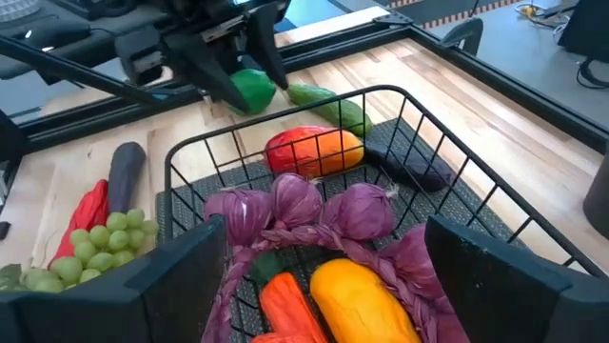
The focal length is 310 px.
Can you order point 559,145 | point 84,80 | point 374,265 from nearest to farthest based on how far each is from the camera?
1. point 374,265
2. point 559,145
3. point 84,80

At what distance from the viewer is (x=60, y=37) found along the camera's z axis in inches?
25.10

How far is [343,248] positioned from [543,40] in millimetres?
2834

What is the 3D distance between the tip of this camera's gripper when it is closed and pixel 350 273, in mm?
148

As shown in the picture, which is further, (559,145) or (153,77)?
(559,145)

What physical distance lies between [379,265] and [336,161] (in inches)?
6.19

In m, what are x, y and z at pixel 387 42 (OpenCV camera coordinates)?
(0.174, -0.267, 0.626)

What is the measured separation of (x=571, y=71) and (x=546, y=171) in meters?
2.208

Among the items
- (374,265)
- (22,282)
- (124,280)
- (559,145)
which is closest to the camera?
(124,280)

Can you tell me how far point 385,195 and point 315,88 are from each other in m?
0.287

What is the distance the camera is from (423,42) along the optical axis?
0.597m

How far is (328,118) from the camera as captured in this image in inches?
18.24

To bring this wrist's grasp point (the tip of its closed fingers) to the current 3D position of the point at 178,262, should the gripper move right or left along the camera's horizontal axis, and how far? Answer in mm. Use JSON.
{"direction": "left", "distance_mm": 39}

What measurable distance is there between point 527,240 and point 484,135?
0.162m

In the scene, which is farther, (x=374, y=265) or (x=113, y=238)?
(x=113, y=238)

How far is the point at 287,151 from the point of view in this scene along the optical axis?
359mm

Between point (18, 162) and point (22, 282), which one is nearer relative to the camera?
point (22, 282)

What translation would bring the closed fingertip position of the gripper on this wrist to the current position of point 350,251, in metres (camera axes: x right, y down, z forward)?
(0.029, 0.044, 0.142)

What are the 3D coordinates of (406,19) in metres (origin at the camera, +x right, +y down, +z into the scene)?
(0.221, -0.326, 0.648)

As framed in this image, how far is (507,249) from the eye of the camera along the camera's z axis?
0.077m

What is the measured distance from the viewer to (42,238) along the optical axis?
0.378m

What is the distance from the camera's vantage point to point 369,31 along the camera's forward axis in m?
0.653

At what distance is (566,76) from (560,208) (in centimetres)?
219.0

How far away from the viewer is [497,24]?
8.244 ft

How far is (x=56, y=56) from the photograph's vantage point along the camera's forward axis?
0.435m

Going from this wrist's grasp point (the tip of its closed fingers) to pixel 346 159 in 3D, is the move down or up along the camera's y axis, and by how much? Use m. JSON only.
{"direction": "up", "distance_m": 0.035}

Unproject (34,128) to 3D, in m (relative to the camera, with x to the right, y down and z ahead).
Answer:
(-0.460, -0.078, 0.524)
